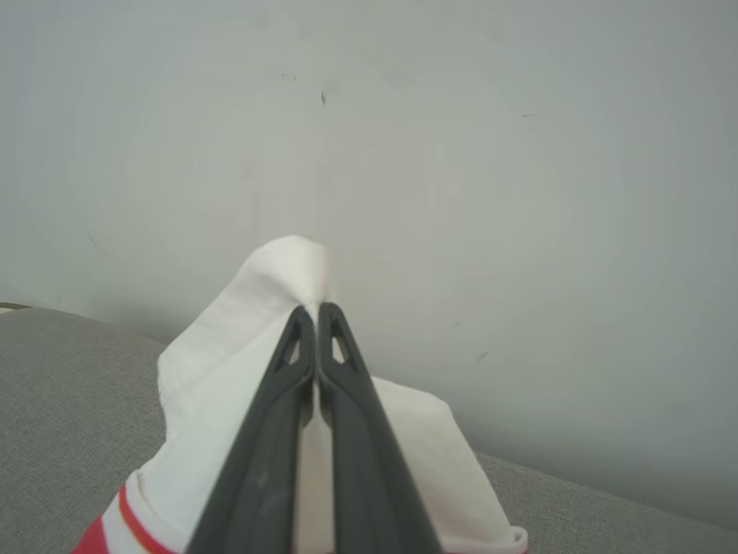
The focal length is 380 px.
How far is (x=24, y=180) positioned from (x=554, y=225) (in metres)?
0.500

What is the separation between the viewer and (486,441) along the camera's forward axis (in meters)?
0.418

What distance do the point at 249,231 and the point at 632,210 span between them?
0.979ft

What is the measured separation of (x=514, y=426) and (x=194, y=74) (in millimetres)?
437

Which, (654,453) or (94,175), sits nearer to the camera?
(94,175)

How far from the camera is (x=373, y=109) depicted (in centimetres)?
27.0

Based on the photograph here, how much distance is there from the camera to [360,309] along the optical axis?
361 millimetres

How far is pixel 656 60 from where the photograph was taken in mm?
232

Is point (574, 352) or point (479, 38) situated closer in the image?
point (479, 38)

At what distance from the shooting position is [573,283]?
31.3 centimetres

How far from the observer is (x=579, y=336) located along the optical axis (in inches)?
13.26

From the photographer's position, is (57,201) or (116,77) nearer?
(116,77)

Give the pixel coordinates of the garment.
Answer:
(237,362)

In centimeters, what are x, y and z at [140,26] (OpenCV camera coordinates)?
(-17.2, -19.0, 26.2)

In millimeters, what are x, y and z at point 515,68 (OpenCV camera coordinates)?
(92, -132, 245)

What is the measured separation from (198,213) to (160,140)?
69 millimetres

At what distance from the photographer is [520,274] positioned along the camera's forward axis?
12.45 inches

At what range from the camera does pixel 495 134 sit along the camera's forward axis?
0.874ft
